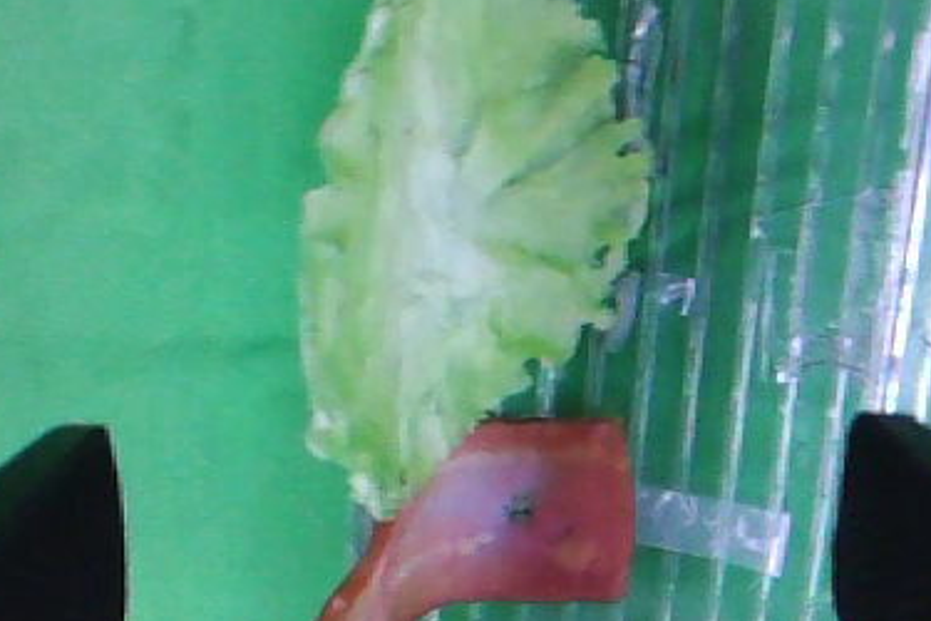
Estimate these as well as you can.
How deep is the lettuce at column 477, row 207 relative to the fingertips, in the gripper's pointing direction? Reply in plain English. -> For the fingertips to be even with the lettuce at column 477, row 207, the arm must advance 13.1 centimetres.
